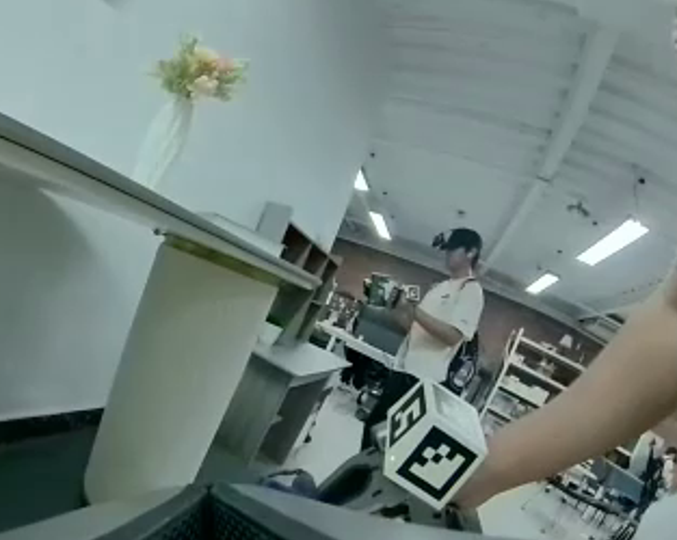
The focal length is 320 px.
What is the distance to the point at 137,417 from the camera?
53.7 cm

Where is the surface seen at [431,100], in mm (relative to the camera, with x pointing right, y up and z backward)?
(835, 1406, -2822)

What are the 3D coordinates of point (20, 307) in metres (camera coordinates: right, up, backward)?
(-0.722, -0.060, -0.515)

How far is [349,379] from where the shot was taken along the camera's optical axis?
169.29 inches

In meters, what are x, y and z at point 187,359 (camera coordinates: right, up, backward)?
(-0.281, -0.169, -0.559)

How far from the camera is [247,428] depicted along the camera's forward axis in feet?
4.064

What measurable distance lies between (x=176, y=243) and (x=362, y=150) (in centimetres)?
195.3

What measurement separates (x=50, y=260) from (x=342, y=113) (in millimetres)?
1670

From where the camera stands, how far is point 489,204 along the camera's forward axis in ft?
13.905

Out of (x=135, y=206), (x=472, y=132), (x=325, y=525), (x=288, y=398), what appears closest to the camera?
(x=325, y=525)

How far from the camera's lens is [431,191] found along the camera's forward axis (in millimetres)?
4556

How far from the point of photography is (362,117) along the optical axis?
2.136 m

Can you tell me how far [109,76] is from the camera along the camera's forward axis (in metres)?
0.600

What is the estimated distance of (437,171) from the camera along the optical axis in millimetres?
4016

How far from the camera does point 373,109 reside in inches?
90.06

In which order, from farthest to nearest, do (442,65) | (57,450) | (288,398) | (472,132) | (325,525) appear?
(472,132), (442,65), (288,398), (57,450), (325,525)

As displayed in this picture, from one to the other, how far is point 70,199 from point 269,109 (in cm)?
85.0

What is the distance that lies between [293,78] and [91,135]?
92.8 cm

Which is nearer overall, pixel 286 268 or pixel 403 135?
pixel 286 268

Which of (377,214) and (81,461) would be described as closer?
(81,461)

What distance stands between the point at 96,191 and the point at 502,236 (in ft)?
16.718

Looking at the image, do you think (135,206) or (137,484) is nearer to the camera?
(135,206)

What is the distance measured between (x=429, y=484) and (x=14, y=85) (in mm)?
897
